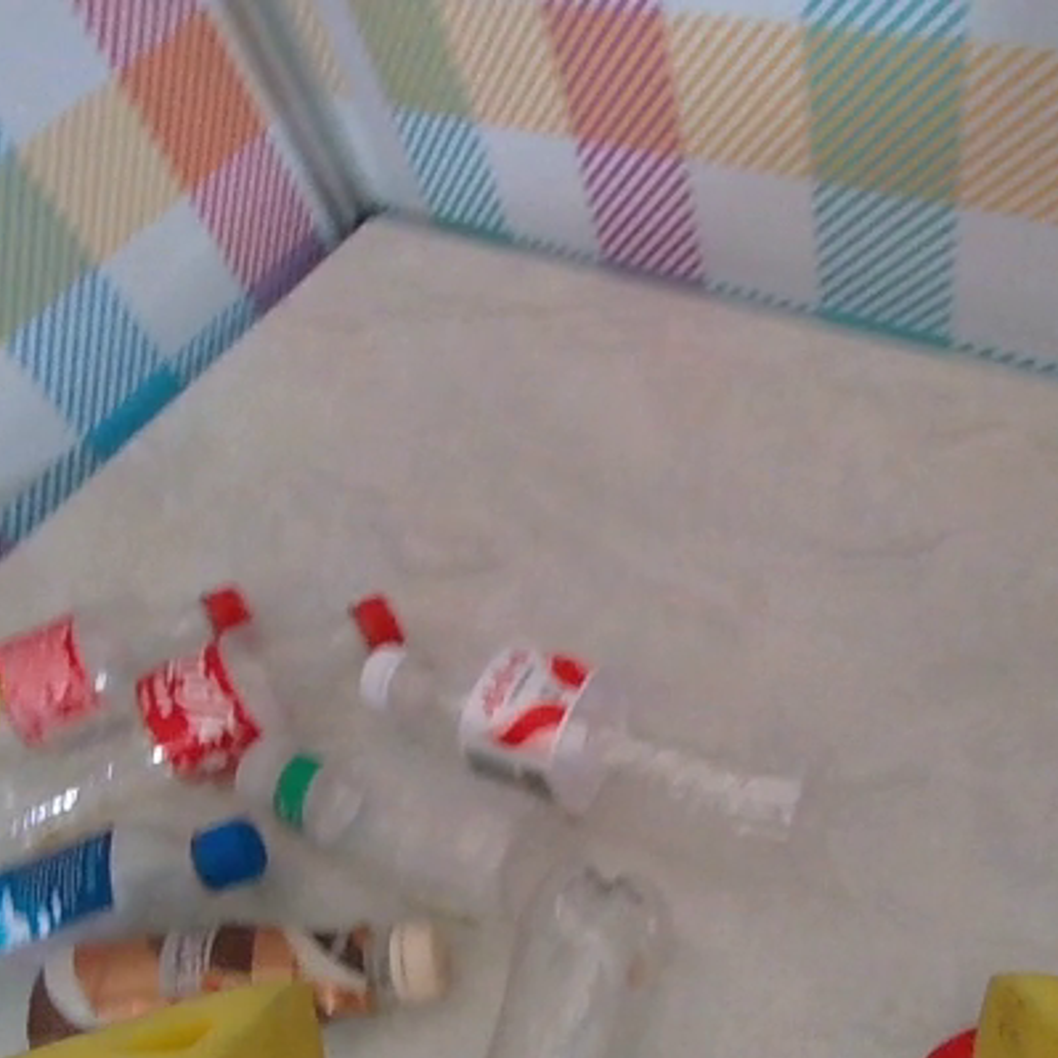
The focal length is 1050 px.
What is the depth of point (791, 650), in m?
0.512
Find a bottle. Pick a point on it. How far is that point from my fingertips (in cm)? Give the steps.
Where the fingertips would meet: at (645, 1033), depth ≈ 9.3 cm
Bottle: at (361, 969), depth ≈ 42.7 cm
Ahead = object depth − fingertip depth = 42.7 − 9.3 = 33.4 cm
Right of the fingertips ≈ -11.1 cm
Down from the fingertips ≈ 10.0 cm
Total distance = √(ahead² + right² + down²) = √(33.4² + (-11.1)² + 10.0²) = 36.6 cm
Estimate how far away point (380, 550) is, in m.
0.612
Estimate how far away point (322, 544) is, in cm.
62.4
